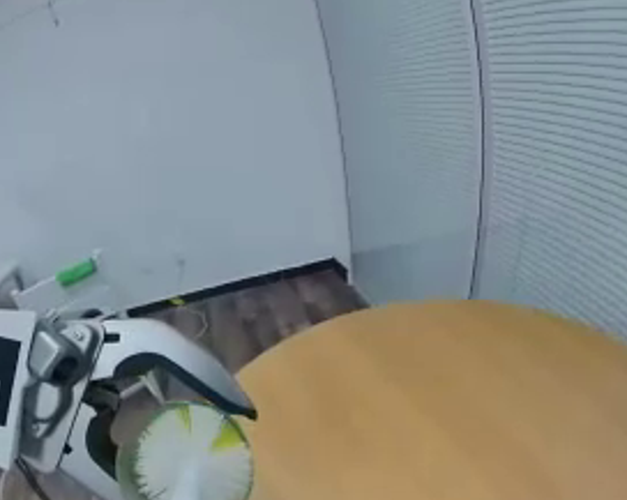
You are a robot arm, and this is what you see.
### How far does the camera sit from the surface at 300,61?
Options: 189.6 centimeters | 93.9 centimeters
189.6 centimeters

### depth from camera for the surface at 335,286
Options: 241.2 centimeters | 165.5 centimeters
241.2 centimeters

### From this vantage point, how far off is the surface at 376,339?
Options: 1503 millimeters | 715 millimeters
715 millimeters

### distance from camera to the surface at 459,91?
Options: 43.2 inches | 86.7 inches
43.2 inches

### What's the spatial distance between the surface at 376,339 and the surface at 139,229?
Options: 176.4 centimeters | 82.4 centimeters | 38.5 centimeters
176.4 centimeters

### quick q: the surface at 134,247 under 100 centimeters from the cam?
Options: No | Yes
No

